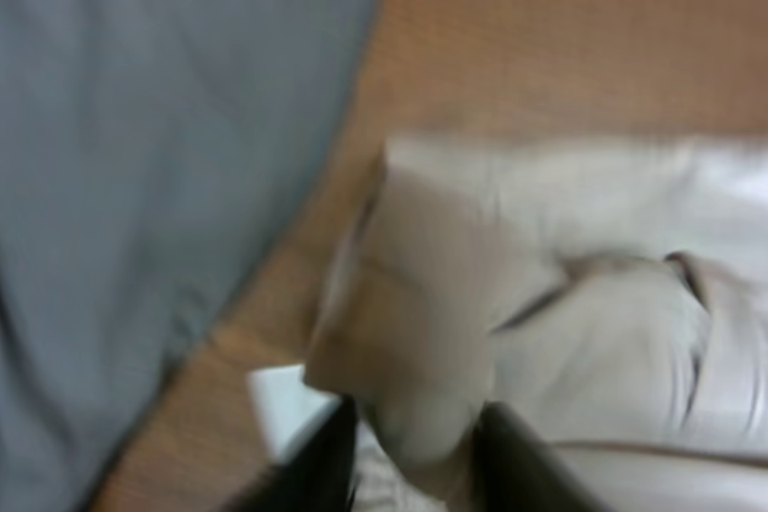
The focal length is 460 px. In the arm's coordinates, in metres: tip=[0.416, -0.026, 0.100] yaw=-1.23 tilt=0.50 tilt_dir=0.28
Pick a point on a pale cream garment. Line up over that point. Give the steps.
Pale cream garment: pixel (511, 297)
Where the gripper would land: (412, 345)
Gap right in the image ≈ 0.039 m
Gap up in the image ≈ 0.021 m
Image right, in the arm's axes = (cos(yaw), sin(yaw)) = (cos(-1.23), sin(-1.23)) = (0.334, -0.942)
Image up, in the arm's axes = (-sin(yaw), cos(yaw)) = (0.942, 0.334)
Move = gap right × image right + gap up × image up = 0.039 × (0.334, -0.942) + 0.021 × (0.942, 0.334) = (0.033, -0.030) m
Goal = tip + move = (0.416, -0.026) + (0.033, -0.030) = (0.449, -0.056) m
Distance to move = √(0.033² + (-0.030)²) = 0.045 m
Lined up before moving (within 0.02 m)? 0.045 ≥ 0.02, so no
